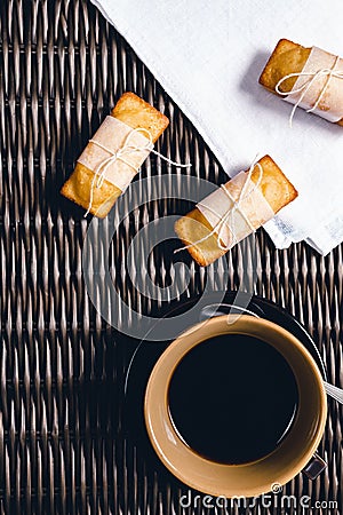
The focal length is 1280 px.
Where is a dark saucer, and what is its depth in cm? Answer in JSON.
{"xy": [157, 349], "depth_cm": 76.7}
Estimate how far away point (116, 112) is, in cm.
77.9
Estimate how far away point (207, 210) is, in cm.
77.9
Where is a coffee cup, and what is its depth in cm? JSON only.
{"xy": [242, 425], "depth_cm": 75.7}
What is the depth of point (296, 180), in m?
0.797
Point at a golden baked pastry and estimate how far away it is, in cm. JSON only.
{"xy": [86, 175], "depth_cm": 77.7}
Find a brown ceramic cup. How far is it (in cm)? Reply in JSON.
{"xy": [268, 464], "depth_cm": 74.7}
